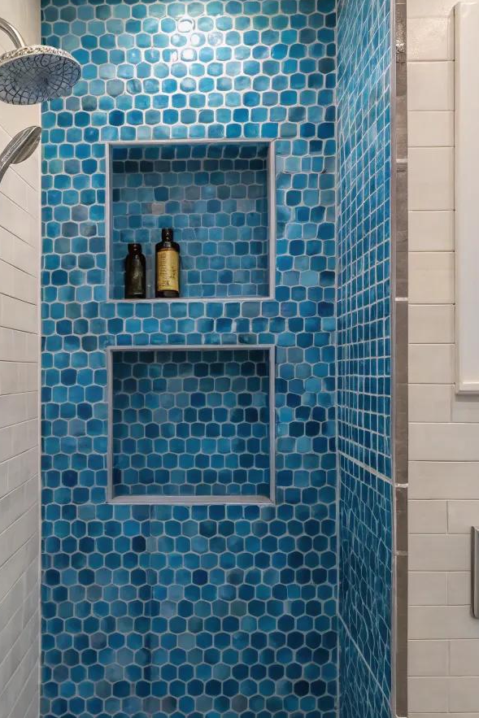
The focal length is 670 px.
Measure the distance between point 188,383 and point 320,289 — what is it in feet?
1.52

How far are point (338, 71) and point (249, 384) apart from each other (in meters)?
0.88

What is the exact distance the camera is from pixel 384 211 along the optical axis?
4.60 ft

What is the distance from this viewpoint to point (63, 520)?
5.91 ft

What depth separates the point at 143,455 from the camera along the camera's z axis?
193 centimetres

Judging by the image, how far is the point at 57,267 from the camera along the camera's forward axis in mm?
1839

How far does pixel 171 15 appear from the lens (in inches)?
74.2

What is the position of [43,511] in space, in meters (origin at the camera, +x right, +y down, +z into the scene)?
(-0.54, 0.42, 1.80)

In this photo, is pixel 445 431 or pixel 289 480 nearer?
pixel 445 431

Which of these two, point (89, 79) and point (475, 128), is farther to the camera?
point (89, 79)

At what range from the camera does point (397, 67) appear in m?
1.34

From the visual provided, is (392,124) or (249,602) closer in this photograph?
(392,124)

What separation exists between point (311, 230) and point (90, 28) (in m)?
0.82

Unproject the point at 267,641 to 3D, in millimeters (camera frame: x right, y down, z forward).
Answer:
(75, 777, 1817)

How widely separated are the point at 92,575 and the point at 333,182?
127 centimetres

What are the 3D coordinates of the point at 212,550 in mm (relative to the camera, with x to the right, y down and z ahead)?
(-76, 532, 1829)

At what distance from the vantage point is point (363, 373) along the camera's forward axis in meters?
1.56

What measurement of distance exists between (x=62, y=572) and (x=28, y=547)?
175mm

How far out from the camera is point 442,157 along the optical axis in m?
1.33

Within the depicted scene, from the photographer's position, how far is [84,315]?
183cm

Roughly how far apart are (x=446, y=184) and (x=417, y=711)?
1.00m
